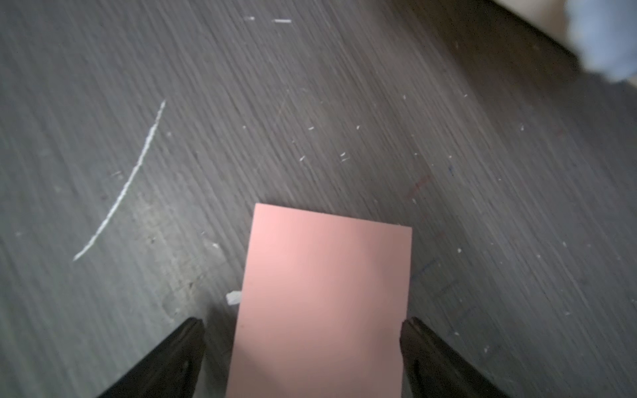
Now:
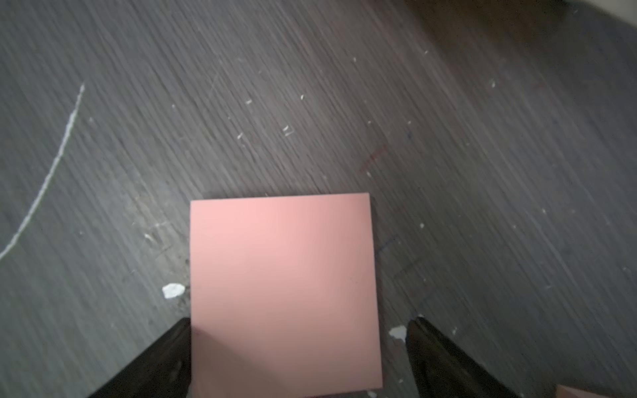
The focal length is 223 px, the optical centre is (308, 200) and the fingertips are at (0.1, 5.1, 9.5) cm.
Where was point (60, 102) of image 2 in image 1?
[142, 116]
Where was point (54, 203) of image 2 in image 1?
[131, 209]
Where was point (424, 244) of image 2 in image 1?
[461, 267]
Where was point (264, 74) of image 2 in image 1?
[326, 105]
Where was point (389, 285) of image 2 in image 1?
[430, 303]
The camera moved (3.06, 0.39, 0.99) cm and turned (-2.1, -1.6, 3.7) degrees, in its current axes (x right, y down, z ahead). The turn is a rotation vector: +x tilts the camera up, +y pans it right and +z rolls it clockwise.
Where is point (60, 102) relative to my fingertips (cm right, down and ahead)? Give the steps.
In image 1: (142, 116)
Lens distortion: small
Without the rotation = (142, 116) rotated by (2.1, 1.6, -3.7) degrees = (144, 119)
Shift in x = 144 − 60 = 84 px
Pixels from centre = 144 − 308 = -164 px
Depth = (focal length × move right − pixels from centre × move ahead) / shift = (223 × 3.06 − (-164) × 0.99) / 84 = (682.38 − (-162.36)) / 84 = 844.74 / 84 = 10.1 cm
Right of the camera ≈ -11.2 cm
Down from the camera ≈ -4.1 cm
Offset = (right, down, depth) − fingertips = (-11.2, -4.1, 10.1) − (0.1, 5.1, 9.5) = (-11.3, -9.2, 0.6) cm
Between the fingers? no
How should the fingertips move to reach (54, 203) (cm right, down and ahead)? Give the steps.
In image 1: (131, 209)
Lens distortion: small
Without the rotation = (131, 209) rotated by (2.1, 1.6, -3.7) degrees = (142, 212)
Shift in x = 142 − 54 = 88 px
Pixels from centre = 142 − 308 = -166 px
Depth = (focal length × move right − pixels from centre × move ahead) / shift = (223 × 3.06 − (-166) × 0.99) / 88 = (682.38 − (-164.34)) / 88 = 846.72 / 88 = 9.6 cm
Right of the camera = (x − centre x) × depth / focal length = (54 − 308) × 9.6 / 223 = -10.9 cm
Down from the camera = (y − centre y) × depth / focal length = (203 − 200) × 9.6 / 223 = 0.1 cm
Offset = (right, down, depth) − fingertips = (-10.9, 0.1, 9.6) − (0.1, 5.1, 9.5) = (-11.0, -5.0, 0.1) cm
Between the fingers? no
